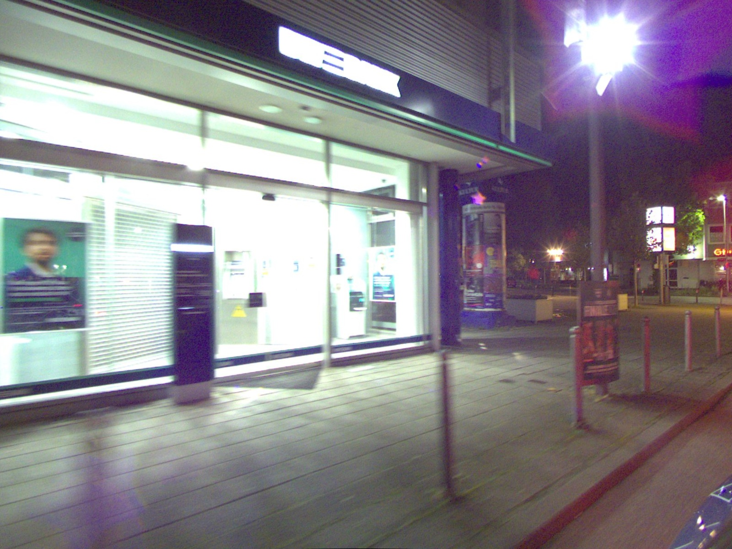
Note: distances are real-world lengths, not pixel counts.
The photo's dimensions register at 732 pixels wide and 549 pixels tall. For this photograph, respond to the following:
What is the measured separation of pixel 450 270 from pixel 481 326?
368 centimetres

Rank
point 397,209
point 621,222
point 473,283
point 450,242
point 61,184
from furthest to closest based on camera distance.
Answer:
point 621,222, point 473,283, point 450,242, point 397,209, point 61,184

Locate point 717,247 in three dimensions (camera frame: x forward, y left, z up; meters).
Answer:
(43.57, -33.42, 2.50)

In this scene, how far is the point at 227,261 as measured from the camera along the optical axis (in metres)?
9.74

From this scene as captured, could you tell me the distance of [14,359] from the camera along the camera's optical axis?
197 inches

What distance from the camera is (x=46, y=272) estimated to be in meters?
4.92

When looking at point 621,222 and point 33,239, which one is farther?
point 621,222

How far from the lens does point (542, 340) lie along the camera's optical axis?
9.90 metres

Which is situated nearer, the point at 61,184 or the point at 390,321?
the point at 61,184

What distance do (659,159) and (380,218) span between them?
146 ft

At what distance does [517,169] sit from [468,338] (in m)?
3.60

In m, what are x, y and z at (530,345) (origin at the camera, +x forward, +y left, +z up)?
(9.10, -3.27, -1.36)

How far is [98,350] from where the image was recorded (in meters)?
6.80

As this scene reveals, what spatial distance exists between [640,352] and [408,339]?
419 cm

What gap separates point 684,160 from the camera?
4238 centimetres

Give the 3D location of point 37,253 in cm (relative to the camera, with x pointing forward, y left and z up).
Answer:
(487, 355, 22)

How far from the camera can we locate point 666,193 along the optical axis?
146ft

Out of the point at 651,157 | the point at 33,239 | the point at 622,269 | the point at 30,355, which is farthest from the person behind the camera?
the point at 622,269

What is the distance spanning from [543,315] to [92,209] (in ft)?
40.8

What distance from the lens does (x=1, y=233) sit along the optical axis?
4.68 m

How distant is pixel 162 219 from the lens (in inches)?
320

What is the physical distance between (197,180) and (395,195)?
11.6ft
